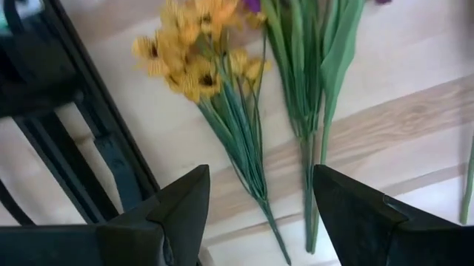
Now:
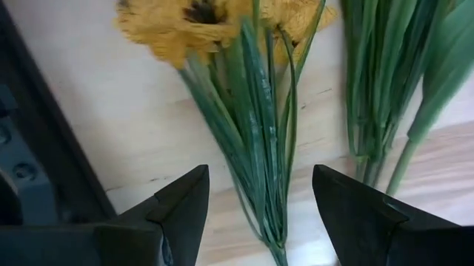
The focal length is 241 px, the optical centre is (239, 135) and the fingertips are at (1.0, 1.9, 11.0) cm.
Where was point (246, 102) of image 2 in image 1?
[231, 114]
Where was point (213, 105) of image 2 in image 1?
[215, 118]
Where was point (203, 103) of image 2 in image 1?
[209, 118]
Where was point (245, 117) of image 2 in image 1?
[231, 122]
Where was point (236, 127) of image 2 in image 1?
[227, 128]
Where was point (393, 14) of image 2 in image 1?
[294, 62]
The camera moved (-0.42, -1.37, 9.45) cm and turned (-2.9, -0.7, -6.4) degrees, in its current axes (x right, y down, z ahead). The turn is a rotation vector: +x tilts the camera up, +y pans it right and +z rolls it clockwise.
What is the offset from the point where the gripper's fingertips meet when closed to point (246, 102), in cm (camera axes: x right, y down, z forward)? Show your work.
In image 1: (231, 114)
Lens distortion: small
Corrected for the turn = (231, 114) rotated by (2.9, 0.7, 6.4) degrees = (237, 101)
Shift in x = 237 − 246 = -9 px, too small to triangulate
Depth ≈ 10.2 cm
Right of the camera = (x − centre x) × depth ÷ focal length = (246 − 239) × 10.2 ÷ 241 = 0.3 cm
Down from the camera = (y − centre y) × depth ÷ focal length = (102 − 135) × 10.2 ÷ 241 = -1.4 cm
Offset = (right, down, depth) − fingertips = (0.3, -1.4, 10.2) − (1.0, 1.9, 11.0) = (-0.7, -3.3, -0.8) cm
Between the fingers? no
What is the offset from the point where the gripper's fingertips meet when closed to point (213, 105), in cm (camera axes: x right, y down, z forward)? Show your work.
In image 1: (215, 118)
Lens distortion: small
Corrected for the turn = (215, 118) rotated by (2.9, 0.7, 6.4) degrees = (221, 103)
Shift in x = 221 − 213 = 8 px, too small to triangulate
Depth ≈ 10.6 cm
Right of the camera = (x − centre x) × depth ÷ focal length = (213 − 239) × 10.6 ÷ 241 = -1.1 cm
Down from the camera = (y − centre y) × depth ÷ focal length = (105 − 135) × 10.6 ÷ 241 = -1.3 cm
Offset = (right, down, depth) − fingertips = (-1.1, -1.3, 10.6) − (1.0, 1.9, 11.0) = (-2.1, -3.2, -0.4) cm
Between the fingers? no
